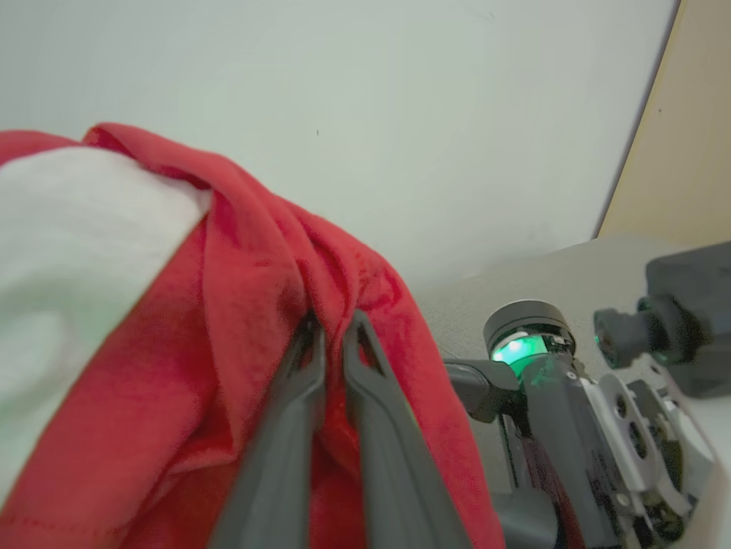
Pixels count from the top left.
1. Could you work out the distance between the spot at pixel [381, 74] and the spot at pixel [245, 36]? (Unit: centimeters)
28.2
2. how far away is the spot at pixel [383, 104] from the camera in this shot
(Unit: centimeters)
77.1
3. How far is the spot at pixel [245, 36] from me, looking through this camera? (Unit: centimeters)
56.5
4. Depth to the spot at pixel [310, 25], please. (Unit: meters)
0.624
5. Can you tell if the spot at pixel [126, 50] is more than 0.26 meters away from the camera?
Yes.
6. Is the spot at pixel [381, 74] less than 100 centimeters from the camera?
Yes.
